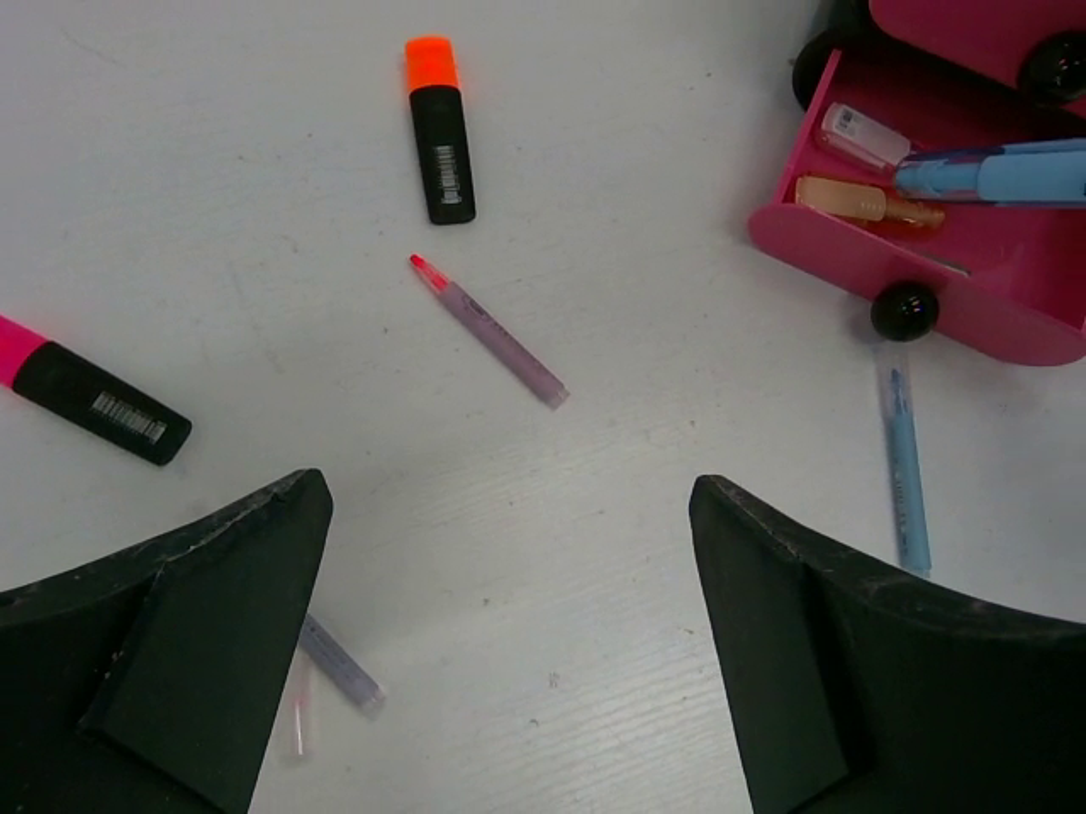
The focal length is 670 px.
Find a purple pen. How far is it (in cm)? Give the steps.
Location: (492, 336)
Opposite edges: (409, 256), (563, 403)
Size in the image = sqrt((563 - 409)^2 + (403 - 256)^2) = 213 px
True size ≈ 10.6 cm
Distance from the camera = focal length * true size / size in the image = 670 * 10.6 / 213 = 33.3 cm
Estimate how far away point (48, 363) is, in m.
0.291
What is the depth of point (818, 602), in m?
0.084
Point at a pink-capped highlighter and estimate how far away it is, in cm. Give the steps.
Location: (89, 395)
Opposite edges: (71, 421), (99, 366)
Size in the image = sqrt((99 - 71)^2 + (421 - 366)^2) = 62 px
True size ≈ 2.6 cm
Distance from the camera = focal length * true size / size in the image = 670 * 2.6 / 62 = 28.1 cm
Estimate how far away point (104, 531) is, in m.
0.291
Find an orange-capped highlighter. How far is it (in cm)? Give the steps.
Location: (438, 133)
Opposite edges: (414, 135), (466, 126)
Size in the image = sqrt((466 - 414)^2 + (135 - 126)^2) = 53 px
True size ≈ 2.7 cm
Distance from the camera = focal length * true size / size in the image = 670 * 2.7 / 53 = 34.1 cm
